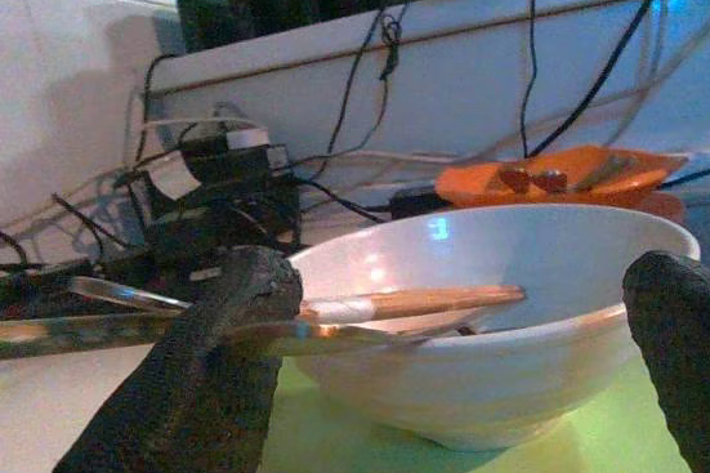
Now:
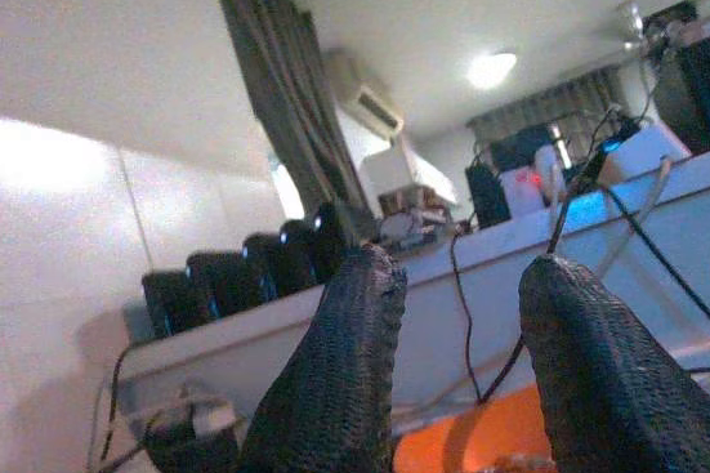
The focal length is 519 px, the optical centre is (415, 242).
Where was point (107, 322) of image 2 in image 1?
[138, 27]
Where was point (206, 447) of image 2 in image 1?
[240, 161]
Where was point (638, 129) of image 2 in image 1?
out of view
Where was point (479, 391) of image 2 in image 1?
[527, 150]
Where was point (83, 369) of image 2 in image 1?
[113, 68]
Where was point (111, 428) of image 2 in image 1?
[144, 130]
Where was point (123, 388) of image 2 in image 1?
[153, 98]
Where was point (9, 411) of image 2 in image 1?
[42, 90]
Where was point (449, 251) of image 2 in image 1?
out of view
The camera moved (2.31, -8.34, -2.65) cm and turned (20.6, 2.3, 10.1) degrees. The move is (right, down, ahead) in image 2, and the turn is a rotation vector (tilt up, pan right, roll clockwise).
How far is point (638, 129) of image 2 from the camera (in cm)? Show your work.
Match in image 1: out of view, so can't triangulate
Estimated depth ≈ 55.5 cm
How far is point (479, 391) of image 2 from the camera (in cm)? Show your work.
Match in image 1: (527, 150)
Lens distortion: small
Corrected for the turn = (527, 150) rotated by (-20.6, -2.3, -10.1) degrees = (504, 321)
Parallax in y = 321 - 391 = -70 px
Pixels from centre = 321 - 242 = 79 px
Depth = (focal length · move down - pixels from centre · move ahead) / parallax = (519 · (-8.34) - 79 · (-2.65)) / (-70) = (-4328.46 - (-209.35)) / (-70) = -4119.11 / (-70) = 58.8 cm
